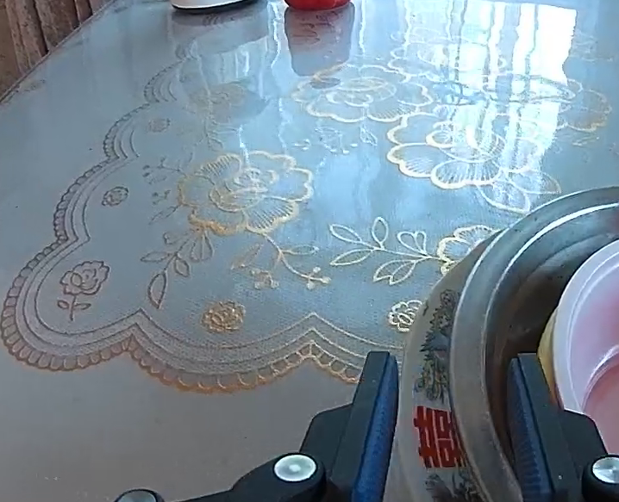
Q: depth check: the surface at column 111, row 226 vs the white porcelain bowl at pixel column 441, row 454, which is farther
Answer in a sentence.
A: Looking at the surface at column 111, row 226 and the white porcelain bowl at pixel column 441, row 454, the one further back is the surface at column 111, row 226.
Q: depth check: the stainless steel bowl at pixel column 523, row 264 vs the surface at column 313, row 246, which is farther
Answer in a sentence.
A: Looking at the stainless steel bowl at pixel column 523, row 264 and the surface at column 313, row 246, the one further back is the surface at column 313, row 246.
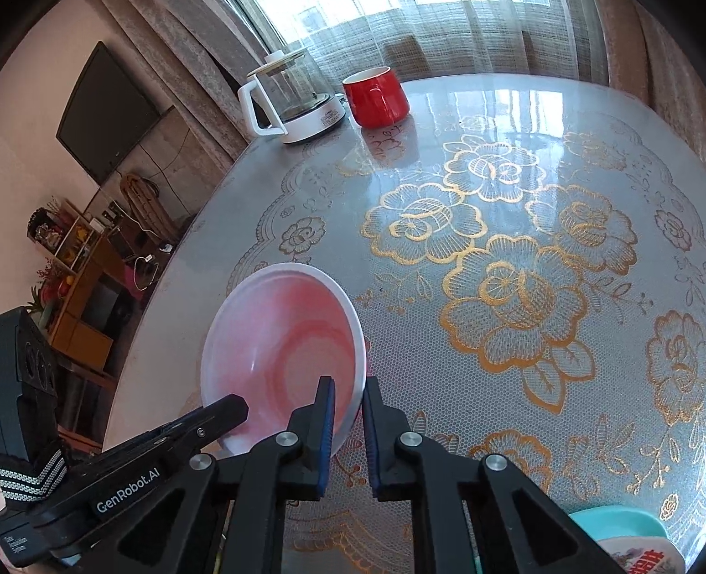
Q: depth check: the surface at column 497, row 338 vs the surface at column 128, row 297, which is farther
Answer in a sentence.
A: Looking at the surface at column 497, row 338 and the surface at column 128, row 297, the one further back is the surface at column 128, row 297.
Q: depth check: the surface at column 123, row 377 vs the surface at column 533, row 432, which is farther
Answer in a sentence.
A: Looking at the surface at column 123, row 377 and the surface at column 533, row 432, the one further back is the surface at column 123, row 377.
